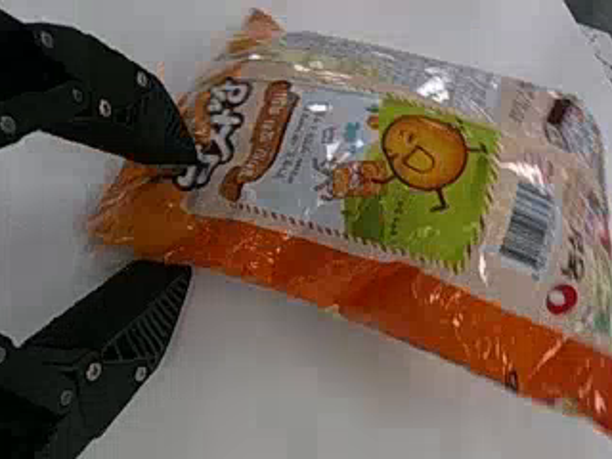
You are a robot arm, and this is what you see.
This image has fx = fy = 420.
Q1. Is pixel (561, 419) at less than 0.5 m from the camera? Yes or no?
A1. yes

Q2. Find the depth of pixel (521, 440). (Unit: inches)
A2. 8.1 in

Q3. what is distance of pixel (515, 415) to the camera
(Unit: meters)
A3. 0.212 m

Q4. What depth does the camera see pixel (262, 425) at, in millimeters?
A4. 173 mm

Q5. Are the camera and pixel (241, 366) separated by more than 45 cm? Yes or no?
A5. no

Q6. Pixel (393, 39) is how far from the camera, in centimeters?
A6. 32.7 cm

